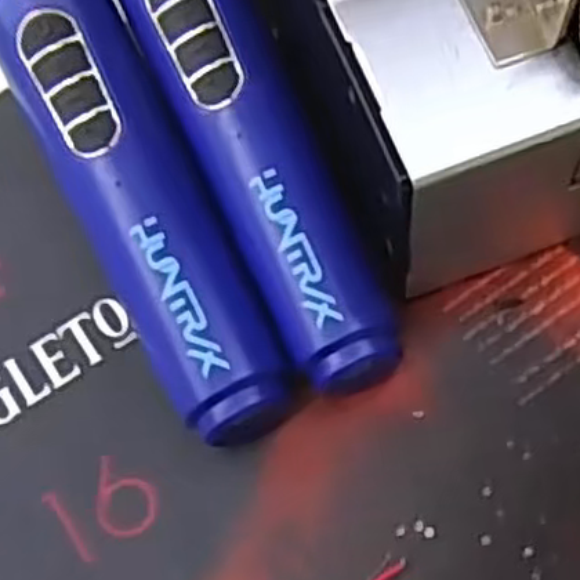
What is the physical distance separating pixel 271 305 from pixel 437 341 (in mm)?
51

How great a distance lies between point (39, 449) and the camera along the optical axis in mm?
284

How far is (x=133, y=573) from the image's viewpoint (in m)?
0.266

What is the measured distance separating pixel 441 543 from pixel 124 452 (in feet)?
0.307

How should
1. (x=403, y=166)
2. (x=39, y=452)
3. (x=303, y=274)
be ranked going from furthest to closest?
(x=39, y=452), (x=303, y=274), (x=403, y=166)

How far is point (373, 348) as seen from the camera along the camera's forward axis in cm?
25.9

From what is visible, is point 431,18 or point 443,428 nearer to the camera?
point 431,18

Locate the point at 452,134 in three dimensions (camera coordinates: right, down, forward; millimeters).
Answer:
(37, -35, 216)

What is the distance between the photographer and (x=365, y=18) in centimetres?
22.6

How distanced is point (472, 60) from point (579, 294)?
0.090 metres

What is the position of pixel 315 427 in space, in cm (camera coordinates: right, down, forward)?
(0.7, 3.9, 27.5)

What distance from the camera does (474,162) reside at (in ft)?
0.707

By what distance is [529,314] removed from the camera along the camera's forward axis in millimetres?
279

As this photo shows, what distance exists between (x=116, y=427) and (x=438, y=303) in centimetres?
10.1

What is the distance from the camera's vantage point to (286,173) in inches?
10.49

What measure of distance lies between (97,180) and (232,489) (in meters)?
0.097

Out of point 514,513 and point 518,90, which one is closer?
point 518,90

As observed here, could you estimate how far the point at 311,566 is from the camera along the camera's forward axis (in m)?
0.258

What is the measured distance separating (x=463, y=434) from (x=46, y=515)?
0.391 ft

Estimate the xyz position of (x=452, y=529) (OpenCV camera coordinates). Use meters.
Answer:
(0.045, 0.066, 0.260)

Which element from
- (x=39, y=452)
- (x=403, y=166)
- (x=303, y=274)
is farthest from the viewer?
(x=39, y=452)

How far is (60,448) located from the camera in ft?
0.927

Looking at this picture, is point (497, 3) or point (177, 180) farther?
point (177, 180)
